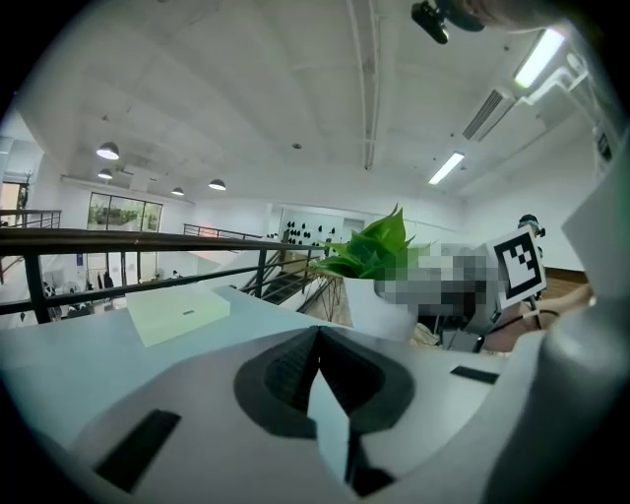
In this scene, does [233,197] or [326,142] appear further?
[233,197]

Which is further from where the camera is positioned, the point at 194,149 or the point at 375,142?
the point at 194,149

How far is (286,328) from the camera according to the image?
50.4cm

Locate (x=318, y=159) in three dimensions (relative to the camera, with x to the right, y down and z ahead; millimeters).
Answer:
(57, -2649, 3856)

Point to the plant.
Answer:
(376, 255)

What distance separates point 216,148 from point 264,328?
16.580 feet

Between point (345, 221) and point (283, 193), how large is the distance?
8.271 feet

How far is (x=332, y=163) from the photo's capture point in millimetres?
3848

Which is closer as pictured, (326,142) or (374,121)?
(374,121)

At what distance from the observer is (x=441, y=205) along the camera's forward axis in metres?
3.227

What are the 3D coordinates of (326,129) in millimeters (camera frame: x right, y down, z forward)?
(212, -2637, 2645)

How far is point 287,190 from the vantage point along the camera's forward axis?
13.484 ft

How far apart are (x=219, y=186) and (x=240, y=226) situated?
5.076 ft

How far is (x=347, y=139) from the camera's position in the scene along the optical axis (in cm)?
282.9

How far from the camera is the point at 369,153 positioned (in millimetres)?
2923

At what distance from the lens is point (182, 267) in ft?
15.356

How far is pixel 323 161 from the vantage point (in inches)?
154.02

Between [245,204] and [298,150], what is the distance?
2489 millimetres
